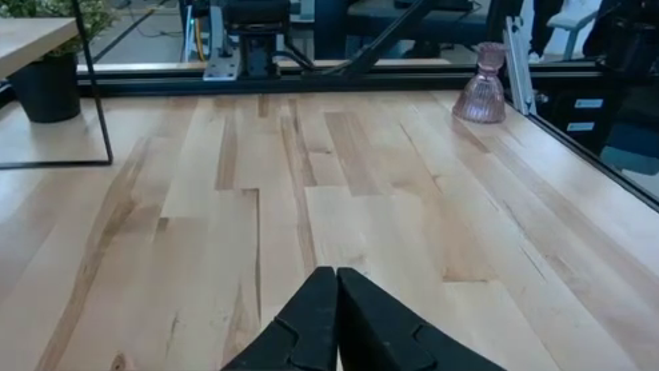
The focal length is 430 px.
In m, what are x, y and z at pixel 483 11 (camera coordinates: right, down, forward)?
(0.312, -0.354, 0.924)

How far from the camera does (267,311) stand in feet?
0.936

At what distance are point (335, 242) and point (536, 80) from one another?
1.699ft

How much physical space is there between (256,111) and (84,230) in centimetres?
29.9

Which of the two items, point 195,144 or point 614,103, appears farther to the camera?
point 614,103

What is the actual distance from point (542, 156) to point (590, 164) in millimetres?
48

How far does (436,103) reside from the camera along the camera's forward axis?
640 millimetres

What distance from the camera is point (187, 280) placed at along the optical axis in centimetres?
30.6

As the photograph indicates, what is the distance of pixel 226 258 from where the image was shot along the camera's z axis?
329mm

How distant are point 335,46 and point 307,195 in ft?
2.251

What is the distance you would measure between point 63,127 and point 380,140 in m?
0.397

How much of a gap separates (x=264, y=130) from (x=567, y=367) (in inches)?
15.74

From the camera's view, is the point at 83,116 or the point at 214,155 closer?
the point at 214,155

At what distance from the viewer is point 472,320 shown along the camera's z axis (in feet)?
0.945

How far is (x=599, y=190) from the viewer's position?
0.445 m

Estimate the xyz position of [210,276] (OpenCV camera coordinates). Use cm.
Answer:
(-8.9, 6.8, 31.0)

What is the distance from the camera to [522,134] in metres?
0.560

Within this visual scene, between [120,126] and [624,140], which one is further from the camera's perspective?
[624,140]

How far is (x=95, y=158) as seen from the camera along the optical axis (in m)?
0.459

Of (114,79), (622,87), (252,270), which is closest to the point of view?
(252,270)

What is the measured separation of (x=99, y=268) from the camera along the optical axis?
310mm

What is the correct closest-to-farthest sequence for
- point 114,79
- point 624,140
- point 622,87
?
point 114,79 < point 622,87 < point 624,140

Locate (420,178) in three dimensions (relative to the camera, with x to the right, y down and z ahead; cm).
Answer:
(9.2, -0.7, 45.3)
